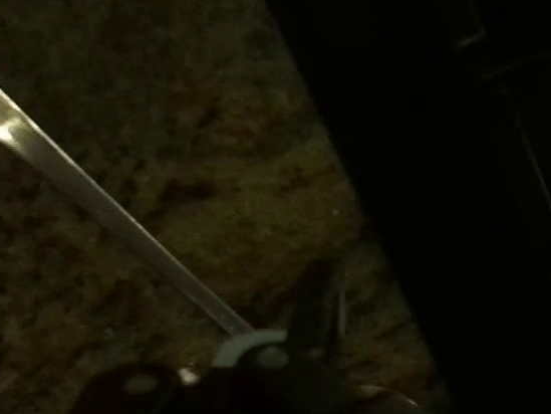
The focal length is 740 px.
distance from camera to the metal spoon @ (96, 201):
345 mm
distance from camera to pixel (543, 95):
282 mm
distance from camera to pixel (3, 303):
369 mm
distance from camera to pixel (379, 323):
348 mm
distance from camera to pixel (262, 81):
319 mm
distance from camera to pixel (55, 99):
334 mm
